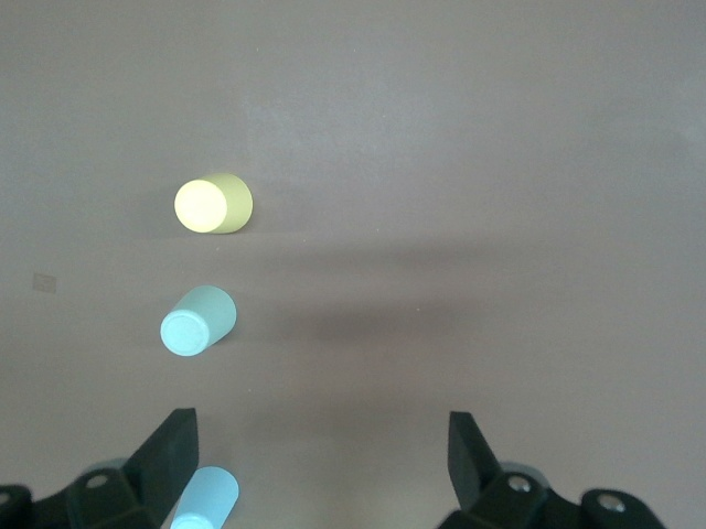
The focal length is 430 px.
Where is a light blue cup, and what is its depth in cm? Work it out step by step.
Pixel: (202, 319)
Opposite edges: (164, 344), (230, 297)
Span in the image = sqrt((230 - 164)^2 + (344 - 297)^2) = 81 px
Real span: about 10.0 cm
Depth = focal length * real span / span in the image = 430 * 10.0 / 81 = 53.1 cm
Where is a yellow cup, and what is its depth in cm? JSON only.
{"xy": [214, 203], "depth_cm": 45.7}
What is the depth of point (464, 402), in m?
0.59
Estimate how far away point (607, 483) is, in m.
0.61
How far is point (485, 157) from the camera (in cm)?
52.9
